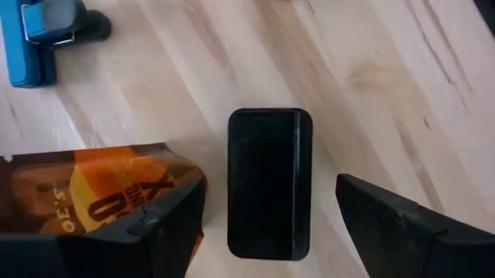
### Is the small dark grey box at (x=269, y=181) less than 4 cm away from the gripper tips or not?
yes

